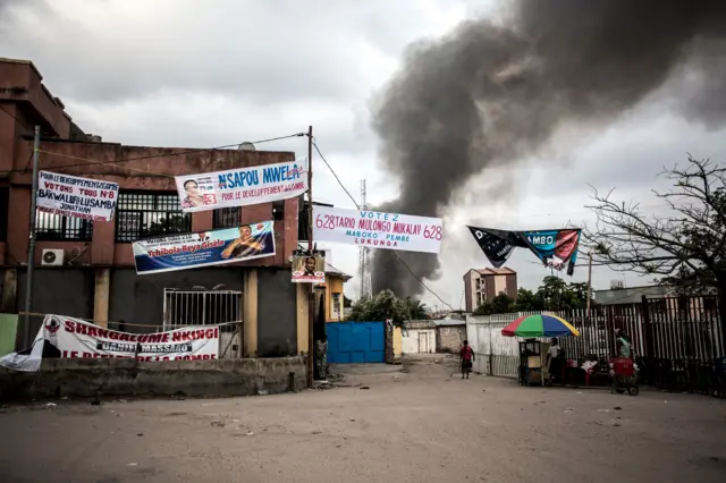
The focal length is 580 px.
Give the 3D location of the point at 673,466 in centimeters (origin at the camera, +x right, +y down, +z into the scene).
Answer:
(360, 261, 667)

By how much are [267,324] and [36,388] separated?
233 inches

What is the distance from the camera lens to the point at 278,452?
7590mm

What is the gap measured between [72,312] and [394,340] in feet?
69.7

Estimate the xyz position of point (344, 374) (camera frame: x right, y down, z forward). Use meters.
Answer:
(-0.74, 5.26, 22.73)

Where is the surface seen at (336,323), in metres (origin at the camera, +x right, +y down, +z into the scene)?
(-1.43, 4.42, 30.92)

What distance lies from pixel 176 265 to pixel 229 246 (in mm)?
1509

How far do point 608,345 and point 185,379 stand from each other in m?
11.8

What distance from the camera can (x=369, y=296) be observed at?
41.8 metres

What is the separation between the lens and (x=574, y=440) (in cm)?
823

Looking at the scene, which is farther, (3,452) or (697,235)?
(697,235)

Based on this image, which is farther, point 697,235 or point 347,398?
point 347,398

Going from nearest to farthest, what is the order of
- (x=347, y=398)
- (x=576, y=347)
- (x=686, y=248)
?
(x=686, y=248) → (x=347, y=398) → (x=576, y=347)

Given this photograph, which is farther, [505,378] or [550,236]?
[505,378]

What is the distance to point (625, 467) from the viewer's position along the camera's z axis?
6621mm

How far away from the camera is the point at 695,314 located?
542 inches

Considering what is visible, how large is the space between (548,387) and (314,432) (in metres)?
9.70

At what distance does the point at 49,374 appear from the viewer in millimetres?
13922

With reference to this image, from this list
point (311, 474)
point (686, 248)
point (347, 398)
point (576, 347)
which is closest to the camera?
point (311, 474)

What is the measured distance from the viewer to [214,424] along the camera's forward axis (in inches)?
397

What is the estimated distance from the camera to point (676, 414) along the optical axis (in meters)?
10.5

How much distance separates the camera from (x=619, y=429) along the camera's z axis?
9102 millimetres

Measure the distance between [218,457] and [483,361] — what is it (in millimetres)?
16604
